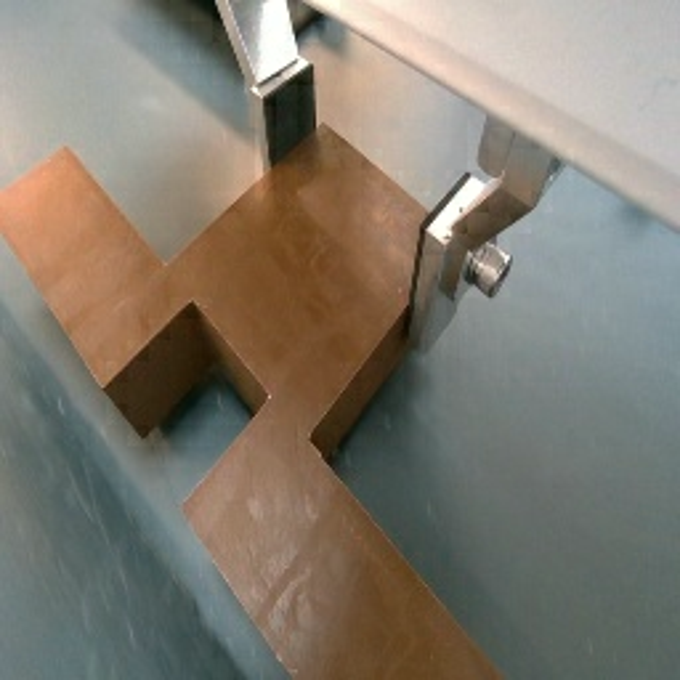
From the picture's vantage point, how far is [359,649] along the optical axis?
96 mm

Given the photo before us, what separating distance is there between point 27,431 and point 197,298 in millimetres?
63

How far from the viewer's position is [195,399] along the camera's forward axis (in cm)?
15.3

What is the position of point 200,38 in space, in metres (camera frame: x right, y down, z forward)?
(-0.077, -0.132, 0.240)

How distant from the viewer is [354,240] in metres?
0.143

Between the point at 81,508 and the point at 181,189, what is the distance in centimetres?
11.5

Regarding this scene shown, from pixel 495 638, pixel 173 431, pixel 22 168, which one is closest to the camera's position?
pixel 495 638

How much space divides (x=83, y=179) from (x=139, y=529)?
9.9 centimetres

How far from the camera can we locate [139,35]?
24.0 centimetres

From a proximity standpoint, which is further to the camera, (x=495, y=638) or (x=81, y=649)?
(x=495, y=638)

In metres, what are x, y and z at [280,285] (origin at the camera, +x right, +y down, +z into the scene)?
(-0.017, -0.013, 0.136)

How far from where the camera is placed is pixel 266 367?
0.407ft

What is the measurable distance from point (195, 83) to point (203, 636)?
0.663 feet

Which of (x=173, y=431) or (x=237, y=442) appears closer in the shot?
(x=237, y=442)

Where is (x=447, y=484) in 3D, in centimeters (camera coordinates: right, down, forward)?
(3.9, 3.7, 14.1)

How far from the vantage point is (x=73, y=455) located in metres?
0.135

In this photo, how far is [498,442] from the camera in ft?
0.483

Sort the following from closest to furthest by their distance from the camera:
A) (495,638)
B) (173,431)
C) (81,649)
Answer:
(81,649)
(495,638)
(173,431)

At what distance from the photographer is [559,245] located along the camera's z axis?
18.2 cm

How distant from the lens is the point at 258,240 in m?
0.143

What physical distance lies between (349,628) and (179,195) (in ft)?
0.519

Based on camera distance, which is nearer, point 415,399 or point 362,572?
point 362,572

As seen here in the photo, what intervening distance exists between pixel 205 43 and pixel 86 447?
18.3cm
